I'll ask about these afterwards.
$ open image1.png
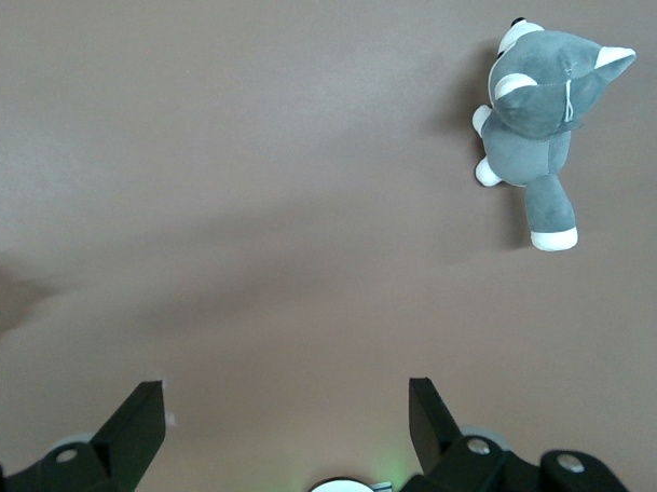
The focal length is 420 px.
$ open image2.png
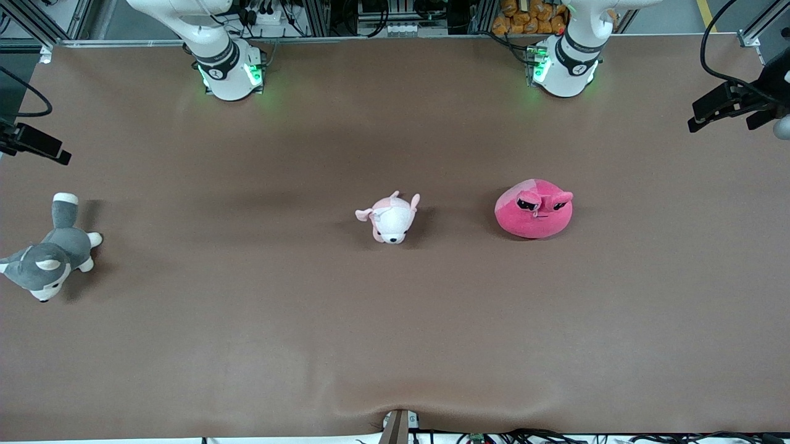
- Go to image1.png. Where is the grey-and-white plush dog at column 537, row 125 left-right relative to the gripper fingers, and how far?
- Probably 26 centimeters to the right.
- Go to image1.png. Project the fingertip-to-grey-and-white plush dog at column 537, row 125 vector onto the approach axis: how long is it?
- 31 centimeters along the approach axis.
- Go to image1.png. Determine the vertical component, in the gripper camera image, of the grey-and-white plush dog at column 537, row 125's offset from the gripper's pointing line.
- The grey-and-white plush dog at column 537, row 125 is 15 centimeters up.
